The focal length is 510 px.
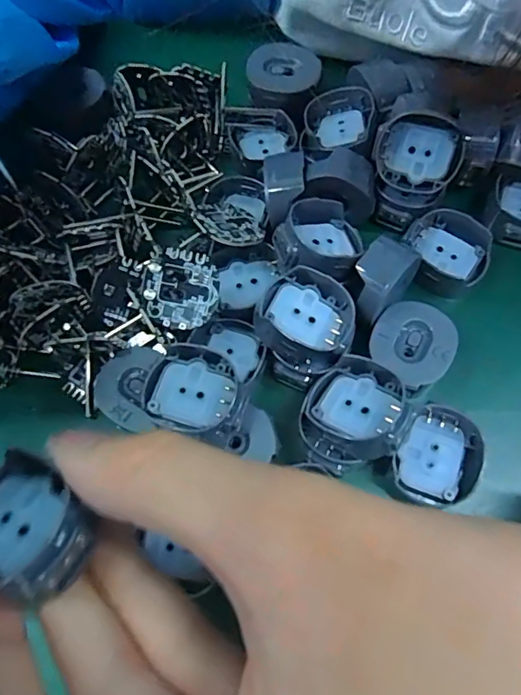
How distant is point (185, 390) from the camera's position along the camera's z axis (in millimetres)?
143

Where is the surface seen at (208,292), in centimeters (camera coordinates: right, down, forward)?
(-1.6, -1.7, 15.2)

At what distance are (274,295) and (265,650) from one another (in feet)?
0.341

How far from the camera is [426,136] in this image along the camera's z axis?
0.551 feet

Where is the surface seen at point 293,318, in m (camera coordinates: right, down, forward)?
(0.010, -0.009, 0.153)

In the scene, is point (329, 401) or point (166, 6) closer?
point (329, 401)

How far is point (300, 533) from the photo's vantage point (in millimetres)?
68

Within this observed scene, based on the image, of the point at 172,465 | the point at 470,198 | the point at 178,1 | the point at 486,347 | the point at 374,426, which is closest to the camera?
the point at 172,465

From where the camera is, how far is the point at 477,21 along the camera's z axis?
161mm

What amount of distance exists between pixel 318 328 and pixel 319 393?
0.065 ft

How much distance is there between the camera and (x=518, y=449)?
152 mm

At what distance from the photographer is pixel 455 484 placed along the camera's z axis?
14.3 cm

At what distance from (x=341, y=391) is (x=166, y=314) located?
56 mm

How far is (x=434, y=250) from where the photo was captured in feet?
0.572

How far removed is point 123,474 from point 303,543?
34 millimetres

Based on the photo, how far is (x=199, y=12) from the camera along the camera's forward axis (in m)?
0.226

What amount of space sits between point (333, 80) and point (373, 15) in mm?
25

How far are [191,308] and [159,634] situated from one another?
0.283 feet

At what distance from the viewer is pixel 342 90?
0.609 ft

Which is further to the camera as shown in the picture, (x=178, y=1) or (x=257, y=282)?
(x=178, y=1)

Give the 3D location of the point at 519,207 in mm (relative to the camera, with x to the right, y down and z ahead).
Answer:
(93, -50, 182)

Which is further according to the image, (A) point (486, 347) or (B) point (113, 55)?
(B) point (113, 55)

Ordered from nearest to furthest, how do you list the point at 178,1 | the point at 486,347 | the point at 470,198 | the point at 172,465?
1. the point at 172,465
2. the point at 486,347
3. the point at 470,198
4. the point at 178,1
